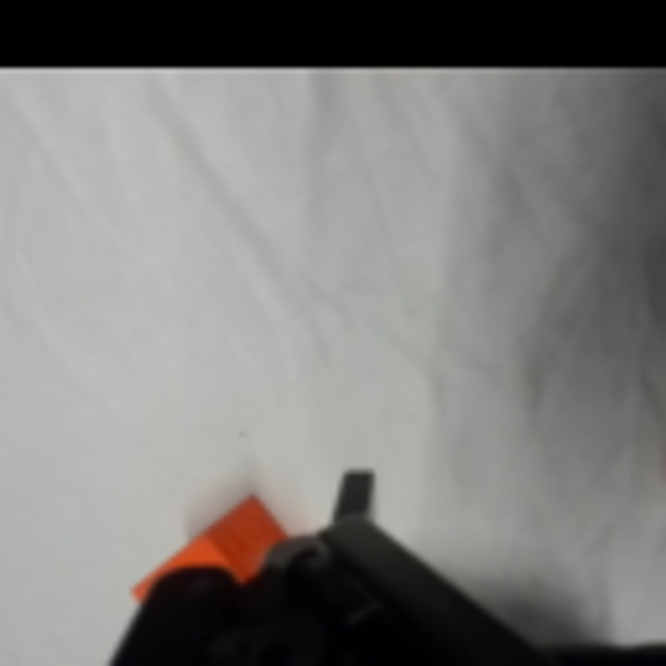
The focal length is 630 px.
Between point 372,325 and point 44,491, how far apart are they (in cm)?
22.8

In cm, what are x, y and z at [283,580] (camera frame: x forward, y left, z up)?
(10.6, 0.8, -4.2)

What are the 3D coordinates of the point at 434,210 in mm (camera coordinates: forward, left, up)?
(297, -48, 57)

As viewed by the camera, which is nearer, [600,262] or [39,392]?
[600,262]

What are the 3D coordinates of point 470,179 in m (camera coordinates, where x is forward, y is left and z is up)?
(0.290, -0.063, 0.070)

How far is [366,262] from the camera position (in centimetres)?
31.0

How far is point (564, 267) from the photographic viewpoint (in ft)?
0.916

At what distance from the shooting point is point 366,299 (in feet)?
1.024

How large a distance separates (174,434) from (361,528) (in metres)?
0.269

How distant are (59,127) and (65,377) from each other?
5.18 inches

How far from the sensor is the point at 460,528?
30.9 centimetres

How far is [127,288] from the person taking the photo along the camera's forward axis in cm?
35.6

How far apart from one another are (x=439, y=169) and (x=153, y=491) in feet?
0.773

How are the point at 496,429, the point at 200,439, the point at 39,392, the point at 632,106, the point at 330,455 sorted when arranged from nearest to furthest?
the point at 632,106 < the point at 496,429 < the point at 330,455 < the point at 200,439 < the point at 39,392

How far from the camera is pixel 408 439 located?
31.3 cm

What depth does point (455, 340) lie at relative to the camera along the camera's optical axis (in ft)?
0.983

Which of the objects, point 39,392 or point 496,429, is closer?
point 496,429

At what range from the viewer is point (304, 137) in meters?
0.314

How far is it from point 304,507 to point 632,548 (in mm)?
170

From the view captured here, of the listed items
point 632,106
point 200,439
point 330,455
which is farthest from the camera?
point 200,439

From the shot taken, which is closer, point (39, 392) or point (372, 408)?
point (372, 408)

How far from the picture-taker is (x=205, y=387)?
34.8 centimetres

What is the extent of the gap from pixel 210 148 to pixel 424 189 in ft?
0.356
